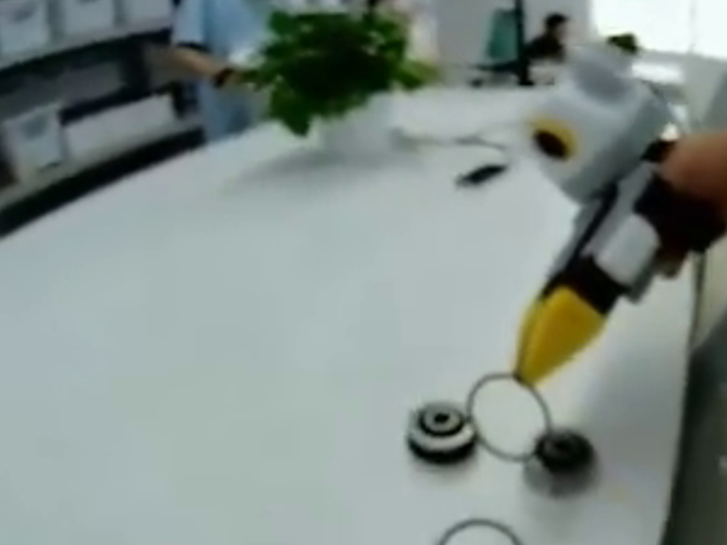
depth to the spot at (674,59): 13.0 feet.
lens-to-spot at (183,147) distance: 9.7 feet.
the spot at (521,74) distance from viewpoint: 7.0 feet.
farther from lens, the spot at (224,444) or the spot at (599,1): The spot at (599,1).
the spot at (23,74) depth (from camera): 6.6 feet.
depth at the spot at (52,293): 2.0 feet.
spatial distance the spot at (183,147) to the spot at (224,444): 9.7 feet.
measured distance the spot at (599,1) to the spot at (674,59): 3.0 feet.
